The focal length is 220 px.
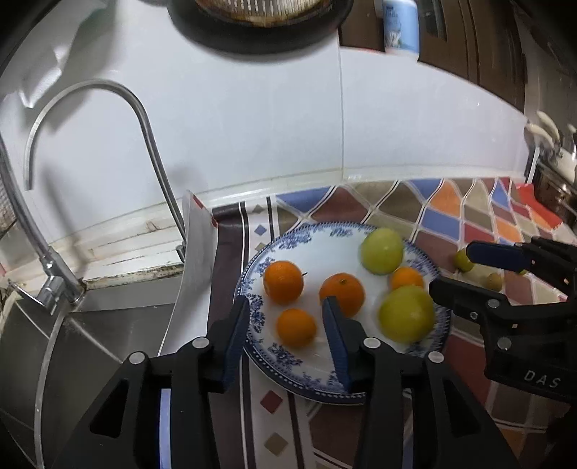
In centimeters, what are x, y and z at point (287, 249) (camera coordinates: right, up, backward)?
(0.1, -0.5, -26.0)

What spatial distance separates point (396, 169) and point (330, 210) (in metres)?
0.143

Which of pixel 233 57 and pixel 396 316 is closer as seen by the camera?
pixel 396 316

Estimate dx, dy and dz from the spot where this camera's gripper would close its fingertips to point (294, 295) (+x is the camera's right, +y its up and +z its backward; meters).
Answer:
(0.008, -0.011, -0.066)

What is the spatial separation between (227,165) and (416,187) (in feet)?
0.964

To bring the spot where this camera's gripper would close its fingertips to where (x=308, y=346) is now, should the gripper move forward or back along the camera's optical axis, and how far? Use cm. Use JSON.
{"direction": "forward", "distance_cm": 3.8}

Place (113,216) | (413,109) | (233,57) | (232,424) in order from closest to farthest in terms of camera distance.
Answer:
(232,424), (233,57), (413,109), (113,216)

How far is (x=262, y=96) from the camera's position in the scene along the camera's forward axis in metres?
0.227

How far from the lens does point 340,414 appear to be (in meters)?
0.125

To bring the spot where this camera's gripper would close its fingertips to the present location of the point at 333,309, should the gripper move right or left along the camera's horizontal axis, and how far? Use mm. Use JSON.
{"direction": "right", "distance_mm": 23}

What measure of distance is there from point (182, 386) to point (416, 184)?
380 mm

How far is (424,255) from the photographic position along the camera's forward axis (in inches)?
8.75

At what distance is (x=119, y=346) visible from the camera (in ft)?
0.655

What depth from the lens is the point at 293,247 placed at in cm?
26.2

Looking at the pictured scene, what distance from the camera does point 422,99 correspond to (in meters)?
0.244

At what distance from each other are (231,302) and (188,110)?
9.27 inches

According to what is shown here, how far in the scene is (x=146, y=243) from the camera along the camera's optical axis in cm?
30.2

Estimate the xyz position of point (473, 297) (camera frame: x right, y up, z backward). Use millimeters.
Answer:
(100, -28, -84)

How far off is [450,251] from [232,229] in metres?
0.306

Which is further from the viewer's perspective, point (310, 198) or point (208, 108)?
point (310, 198)

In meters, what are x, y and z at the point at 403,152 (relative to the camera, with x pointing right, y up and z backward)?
(0.192, 0.151, -0.303)

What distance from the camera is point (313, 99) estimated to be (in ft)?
0.784

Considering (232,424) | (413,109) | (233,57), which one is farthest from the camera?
(413,109)

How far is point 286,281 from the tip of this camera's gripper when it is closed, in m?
0.061

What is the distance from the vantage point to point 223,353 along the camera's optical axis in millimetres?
75

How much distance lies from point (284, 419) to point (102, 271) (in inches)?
14.00

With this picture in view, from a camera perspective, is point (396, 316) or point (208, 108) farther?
point (208, 108)
